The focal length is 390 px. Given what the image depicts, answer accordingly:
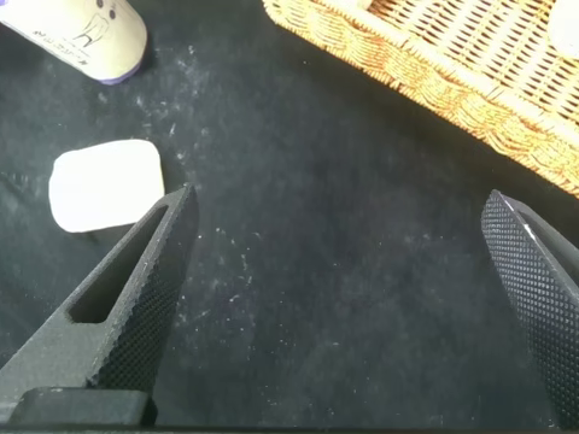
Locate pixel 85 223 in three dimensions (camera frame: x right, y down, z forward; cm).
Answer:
(-15.2, 0.5, 30.0)

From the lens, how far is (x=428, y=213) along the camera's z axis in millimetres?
267

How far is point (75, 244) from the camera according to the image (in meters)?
0.32

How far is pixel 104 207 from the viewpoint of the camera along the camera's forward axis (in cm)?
29.8

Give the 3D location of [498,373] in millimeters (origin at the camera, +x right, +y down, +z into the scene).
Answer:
(138, 103, 248)

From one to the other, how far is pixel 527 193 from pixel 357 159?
11.7 centimetres

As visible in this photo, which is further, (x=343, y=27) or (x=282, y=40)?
(x=282, y=40)

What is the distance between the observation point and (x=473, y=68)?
0.874 feet

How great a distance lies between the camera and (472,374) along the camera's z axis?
0.826 ft

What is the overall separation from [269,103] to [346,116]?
60mm

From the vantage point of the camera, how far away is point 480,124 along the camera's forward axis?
0.25m

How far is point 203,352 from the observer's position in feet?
0.95

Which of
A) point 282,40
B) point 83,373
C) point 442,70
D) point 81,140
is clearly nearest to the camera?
point 83,373

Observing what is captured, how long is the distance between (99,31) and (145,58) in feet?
0.17

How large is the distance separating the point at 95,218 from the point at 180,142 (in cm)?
8.5

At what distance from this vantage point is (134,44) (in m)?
0.31

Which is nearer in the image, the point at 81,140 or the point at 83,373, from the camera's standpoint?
the point at 83,373

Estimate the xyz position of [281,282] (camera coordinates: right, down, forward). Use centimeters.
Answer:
(-0.5, 4.8, 28.4)

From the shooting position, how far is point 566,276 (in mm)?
84

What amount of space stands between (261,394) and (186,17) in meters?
0.30

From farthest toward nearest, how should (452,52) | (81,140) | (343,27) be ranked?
(81,140) > (452,52) > (343,27)

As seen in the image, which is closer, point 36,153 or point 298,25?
point 298,25

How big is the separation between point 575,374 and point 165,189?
0.940 feet
